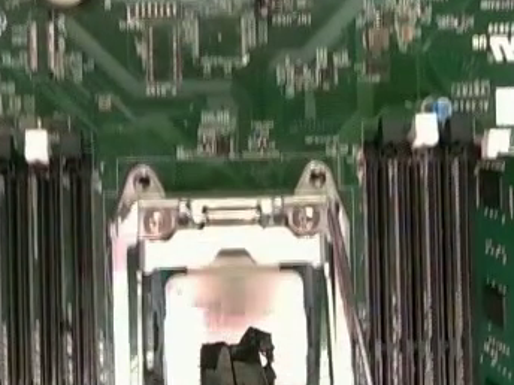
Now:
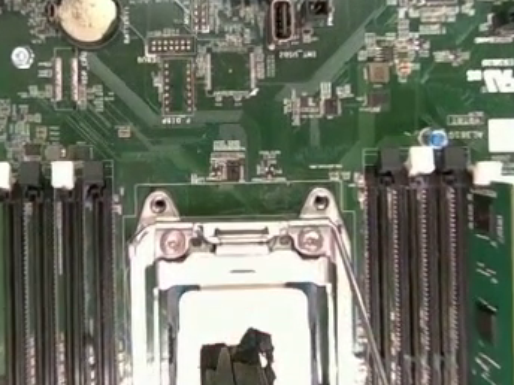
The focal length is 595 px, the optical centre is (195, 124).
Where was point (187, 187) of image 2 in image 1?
[173, 162]
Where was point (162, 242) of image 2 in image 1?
[145, 221]
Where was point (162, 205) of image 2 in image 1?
[145, 181]
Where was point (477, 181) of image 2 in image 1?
[485, 153]
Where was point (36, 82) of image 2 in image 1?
[9, 49]
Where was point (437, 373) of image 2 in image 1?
[441, 361]
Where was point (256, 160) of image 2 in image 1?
[247, 132]
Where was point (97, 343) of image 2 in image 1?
[76, 332]
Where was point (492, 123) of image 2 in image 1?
[499, 92]
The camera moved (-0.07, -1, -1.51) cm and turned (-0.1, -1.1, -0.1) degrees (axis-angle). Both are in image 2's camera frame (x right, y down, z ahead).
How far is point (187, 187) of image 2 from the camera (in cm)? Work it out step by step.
In image 1: (173, 162)
Lens distortion: small
Without the rotation = (173, 162) rotated by (0.1, 1.1, 0.1) degrees = (184, 161)
Shift in y = 161 - 187 = -26 px
Pixels from centre = 161 - 124 = 37 px
Depth = (focal length * move down - pixels from centre * move ahead) / shift = (595 * (-1) - 37 * (-1.51)) / (-26) = (-595 - (-55.87)) / (-26) = -539.13 / (-26) = 20.7 cm
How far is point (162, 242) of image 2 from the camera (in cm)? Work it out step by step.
In image 1: (145, 221)
Lens distortion: small
Without the rotation = (145, 221) rotated by (0.1, 1.1, 0.1) degrees = (156, 220)
Shift in y = 220 - 242 = -22 px
Pixels from centre = 220 - 124 = 96 px
Depth = (focal length * move down - pixels from centre * move ahead) / shift = (595 * (-1) - 96 * (-1.51)) / (-22) = (-595 - (-144.96)) / (-22) = -450.04 / (-22) = 20.5 cm
